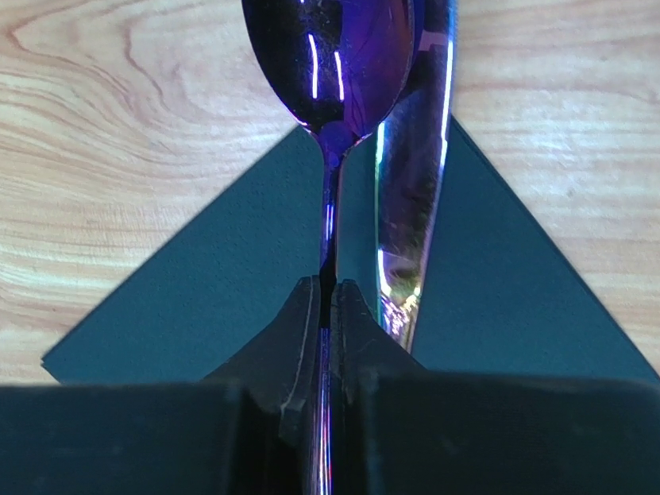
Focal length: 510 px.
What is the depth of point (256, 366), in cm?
8.6
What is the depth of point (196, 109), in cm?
16.2
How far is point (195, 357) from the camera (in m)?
0.208
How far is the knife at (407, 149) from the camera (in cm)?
14.6
